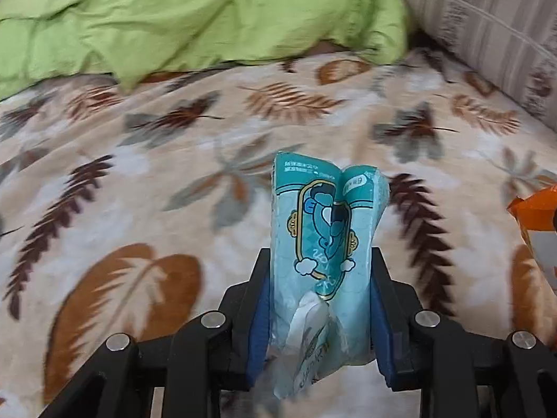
Query: If this photo were flipped horizontally, which side would the striped cushion at pixel (548, 23) be on, left or right?
Result: left
Query: Stitching this image onto the right end of a panorama, would the striped cushion at pixel (548, 23) sit nearer the stitch line than the far edge?
Result: no
